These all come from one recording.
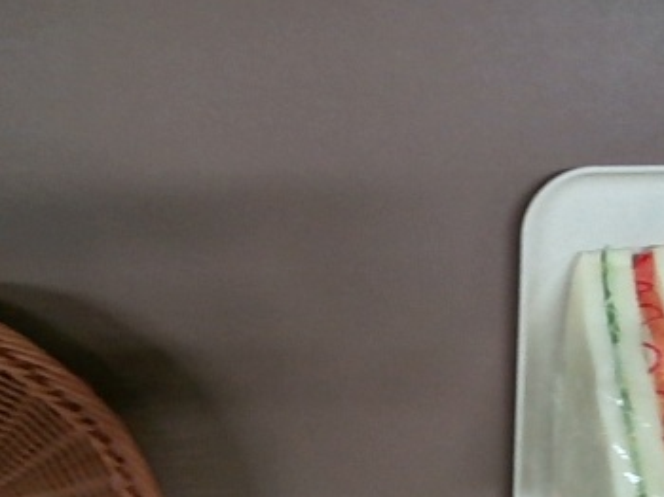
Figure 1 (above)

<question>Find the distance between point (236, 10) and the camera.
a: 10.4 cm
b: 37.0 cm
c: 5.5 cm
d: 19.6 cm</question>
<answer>b: 37.0 cm</answer>
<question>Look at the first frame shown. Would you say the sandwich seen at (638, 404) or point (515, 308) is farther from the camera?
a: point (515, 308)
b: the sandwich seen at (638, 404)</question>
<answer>a: point (515, 308)</answer>
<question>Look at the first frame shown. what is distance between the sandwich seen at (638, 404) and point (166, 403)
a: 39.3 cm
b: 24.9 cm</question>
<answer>b: 24.9 cm</answer>
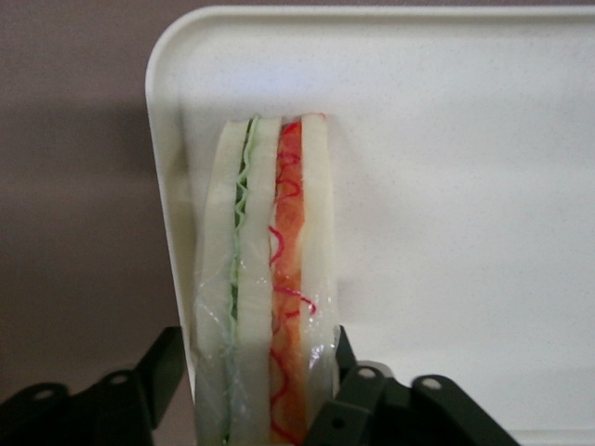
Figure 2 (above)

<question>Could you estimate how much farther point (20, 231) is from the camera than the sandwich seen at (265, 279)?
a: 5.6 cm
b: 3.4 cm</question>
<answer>a: 5.6 cm</answer>
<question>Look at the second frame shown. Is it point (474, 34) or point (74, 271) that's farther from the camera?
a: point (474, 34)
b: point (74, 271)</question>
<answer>b: point (74, 271)</answer>
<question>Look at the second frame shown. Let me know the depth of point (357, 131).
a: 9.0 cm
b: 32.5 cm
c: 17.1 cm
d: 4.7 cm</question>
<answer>c: 17.1 cm</answer>
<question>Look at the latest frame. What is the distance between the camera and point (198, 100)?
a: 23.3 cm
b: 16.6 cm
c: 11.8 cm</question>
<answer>b: 16.6 cm</answer>
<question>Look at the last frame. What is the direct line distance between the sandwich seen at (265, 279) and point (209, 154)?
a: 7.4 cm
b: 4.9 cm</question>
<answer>a: 7.4 cm</answer>
